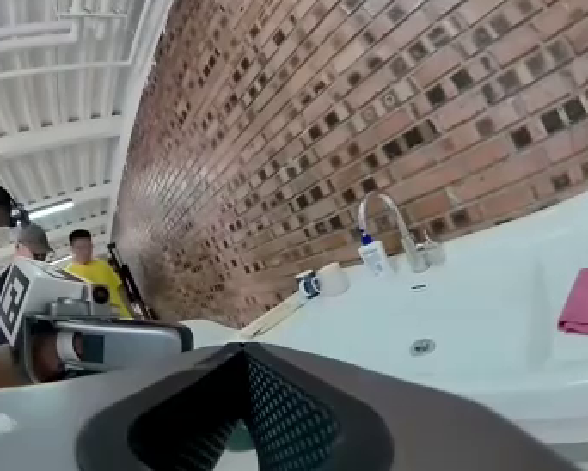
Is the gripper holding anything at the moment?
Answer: Nothing that can be seen
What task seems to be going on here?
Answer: Someone seems to be using a hand-held gripper at a sink, perhaps to tidy or clean it, though the exact task isn't clear.
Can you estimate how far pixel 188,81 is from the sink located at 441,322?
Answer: 1.630m
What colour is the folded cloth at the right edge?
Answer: Pink
